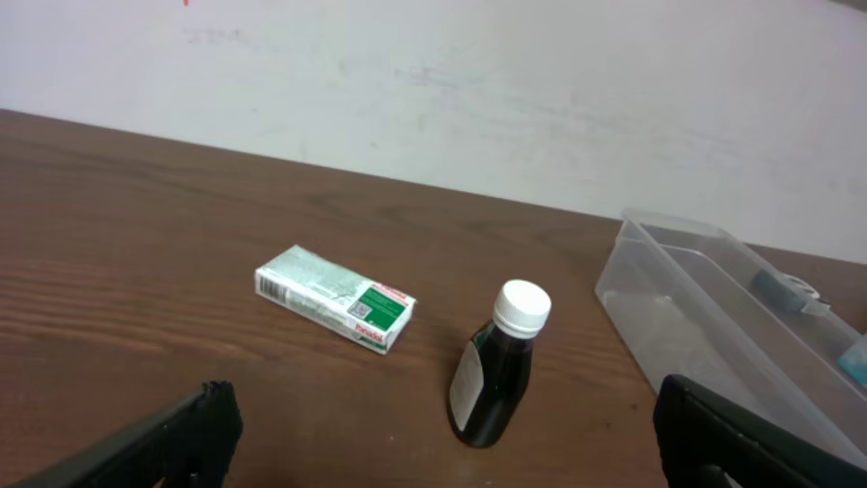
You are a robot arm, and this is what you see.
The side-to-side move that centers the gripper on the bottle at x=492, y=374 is 3.4cm to the right.
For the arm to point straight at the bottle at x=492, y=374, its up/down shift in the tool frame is 11.2cm down.
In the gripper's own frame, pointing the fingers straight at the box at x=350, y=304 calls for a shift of 6.5cm to the left and 11.6cm down.
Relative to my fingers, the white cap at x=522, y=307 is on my right.
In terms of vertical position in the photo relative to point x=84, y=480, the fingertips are further up.
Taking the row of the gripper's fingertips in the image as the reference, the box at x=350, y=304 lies above it.
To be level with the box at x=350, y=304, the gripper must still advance 21.1cm.
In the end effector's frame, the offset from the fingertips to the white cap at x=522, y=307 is 4.8cm to the right, 6.6cm down and 13.3cm forward.
